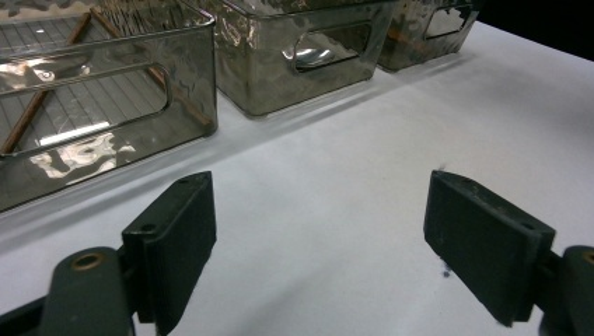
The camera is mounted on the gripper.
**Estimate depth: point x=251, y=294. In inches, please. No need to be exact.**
About 5 in

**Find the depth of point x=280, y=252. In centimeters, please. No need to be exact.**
About 16 cm

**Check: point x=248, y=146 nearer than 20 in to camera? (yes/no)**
Yes

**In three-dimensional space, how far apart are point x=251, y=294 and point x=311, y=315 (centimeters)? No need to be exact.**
About 3 cm

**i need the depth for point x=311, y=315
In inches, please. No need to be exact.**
About 5 in

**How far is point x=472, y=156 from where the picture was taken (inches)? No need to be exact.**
About 9 in

